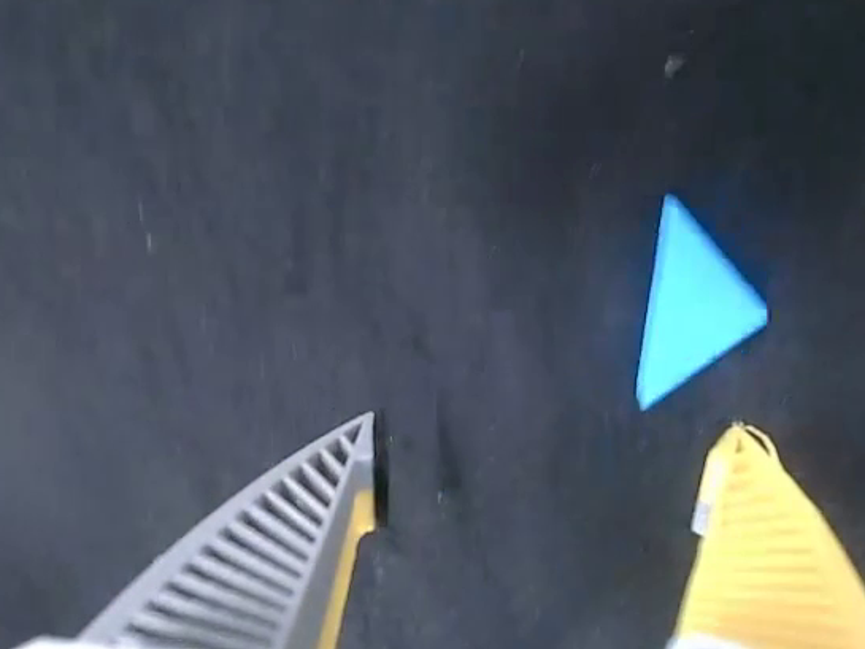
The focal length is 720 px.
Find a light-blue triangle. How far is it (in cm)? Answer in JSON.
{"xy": [694, 308], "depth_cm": 16.0}
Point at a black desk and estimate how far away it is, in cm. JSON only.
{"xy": [248, 192], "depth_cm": 17.4}
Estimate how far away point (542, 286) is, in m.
0.169
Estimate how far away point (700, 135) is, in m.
0.154
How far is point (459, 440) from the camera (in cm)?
18.4
